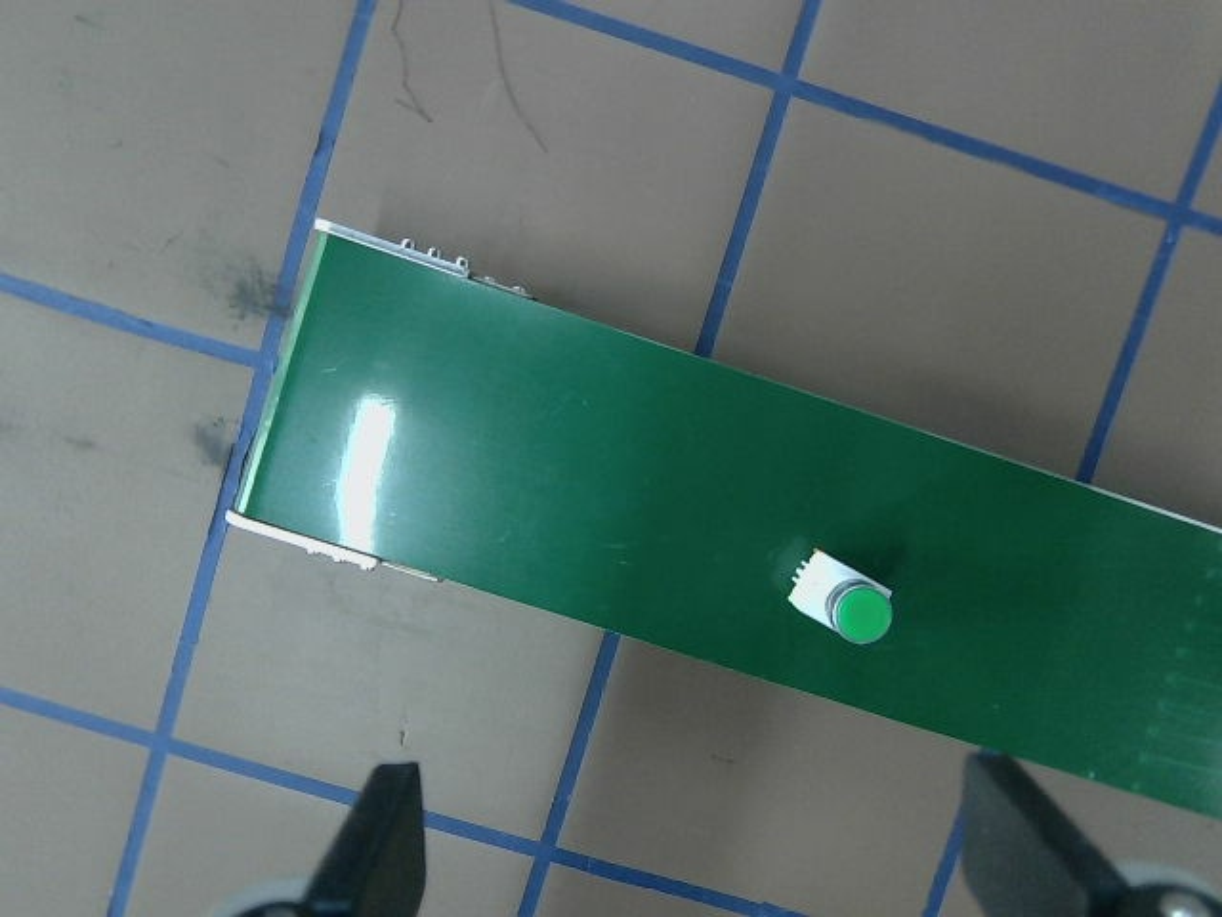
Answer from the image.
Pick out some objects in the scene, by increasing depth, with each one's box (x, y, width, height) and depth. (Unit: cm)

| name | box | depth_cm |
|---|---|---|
| white green button module | [789, 550, 105, 94] | 41.9 |
| long green panel | [237, 235, 985, 581] | 45.1 |

